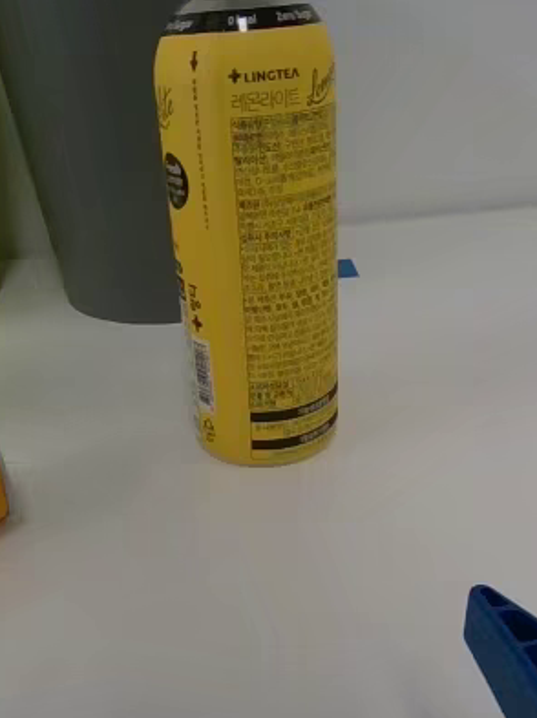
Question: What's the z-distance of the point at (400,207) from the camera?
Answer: Close to 0.608 m.

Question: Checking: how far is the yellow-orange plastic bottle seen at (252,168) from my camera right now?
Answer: It's roughly 0.239 m from the lens.

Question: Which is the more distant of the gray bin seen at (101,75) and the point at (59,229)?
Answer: The point at (59,229), by depth.

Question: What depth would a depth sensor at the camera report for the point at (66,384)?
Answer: The point at (66,384) sits about 0.374 m away.

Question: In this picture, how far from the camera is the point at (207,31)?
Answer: Roughly 0.227 m.

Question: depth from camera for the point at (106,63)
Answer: I'd say 0.361 m.

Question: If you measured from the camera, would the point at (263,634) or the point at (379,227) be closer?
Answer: The closer one is the point at (263,634).

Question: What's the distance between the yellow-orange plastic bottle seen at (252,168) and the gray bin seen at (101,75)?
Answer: Around 0.169 m, point to point.

